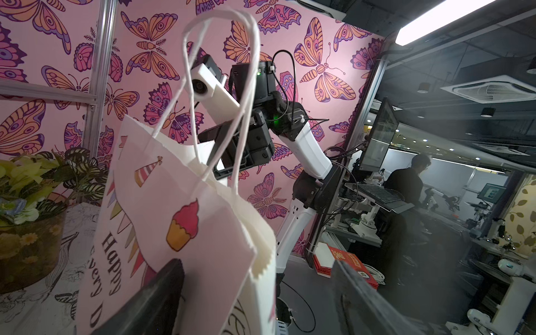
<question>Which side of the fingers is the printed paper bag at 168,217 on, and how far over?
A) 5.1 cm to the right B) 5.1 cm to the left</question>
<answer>B</answer>
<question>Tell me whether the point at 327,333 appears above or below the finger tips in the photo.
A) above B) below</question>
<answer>B</answer>
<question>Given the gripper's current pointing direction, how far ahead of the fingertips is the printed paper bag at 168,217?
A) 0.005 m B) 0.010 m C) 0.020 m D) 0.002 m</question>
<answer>C</answer>
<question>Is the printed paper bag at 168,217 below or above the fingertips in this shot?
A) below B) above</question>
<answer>B</answer>
